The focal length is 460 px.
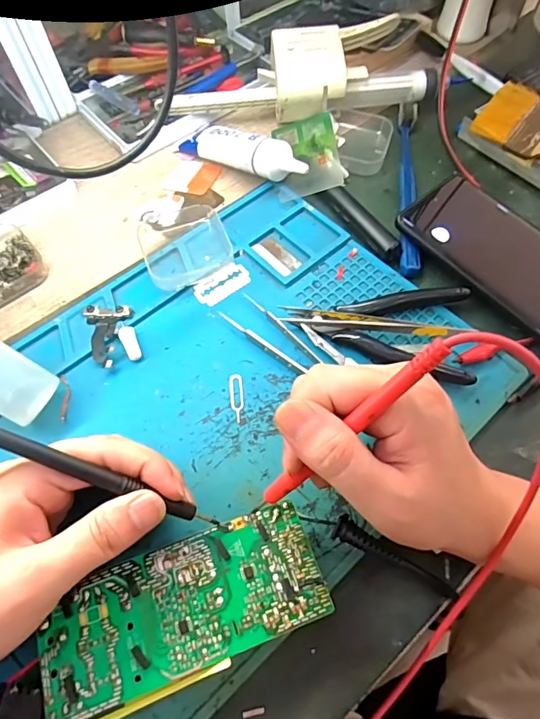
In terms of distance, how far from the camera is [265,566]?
0.22 meters

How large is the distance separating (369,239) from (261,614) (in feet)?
0.86

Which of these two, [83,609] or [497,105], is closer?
[83,609]

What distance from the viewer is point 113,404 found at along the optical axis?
0.29 metres

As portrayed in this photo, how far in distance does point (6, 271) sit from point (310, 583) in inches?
11.66

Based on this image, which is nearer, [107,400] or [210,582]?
[210,582]

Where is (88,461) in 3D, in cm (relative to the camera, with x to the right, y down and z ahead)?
(-8.2, 4.6, 20.6)

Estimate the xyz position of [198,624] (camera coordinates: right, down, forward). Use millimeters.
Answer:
(-33, 124, 212)

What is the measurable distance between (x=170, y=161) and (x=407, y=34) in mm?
272

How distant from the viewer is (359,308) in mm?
325

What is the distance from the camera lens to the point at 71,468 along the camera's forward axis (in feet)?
0.67

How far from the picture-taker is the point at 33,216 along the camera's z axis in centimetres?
37.4

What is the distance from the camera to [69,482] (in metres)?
0.20

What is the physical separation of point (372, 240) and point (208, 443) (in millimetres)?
194

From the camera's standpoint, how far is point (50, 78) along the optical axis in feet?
1.33

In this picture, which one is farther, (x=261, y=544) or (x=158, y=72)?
(x=158, y=72)

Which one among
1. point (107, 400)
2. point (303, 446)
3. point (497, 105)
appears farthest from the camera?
point (497, 105)

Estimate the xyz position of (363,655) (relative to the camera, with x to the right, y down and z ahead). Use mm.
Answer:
(47, 147, 226)

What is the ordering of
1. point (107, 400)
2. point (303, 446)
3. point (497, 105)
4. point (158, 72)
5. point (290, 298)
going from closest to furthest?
point (303, 446) < point (107, 400) < point (290, 298) < point (497, 105) < point (158, 72)

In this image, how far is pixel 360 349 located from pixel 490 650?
37.6 cm

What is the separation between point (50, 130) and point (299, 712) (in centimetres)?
49.6

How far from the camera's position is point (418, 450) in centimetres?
18.7

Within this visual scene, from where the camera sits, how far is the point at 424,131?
0.41 m
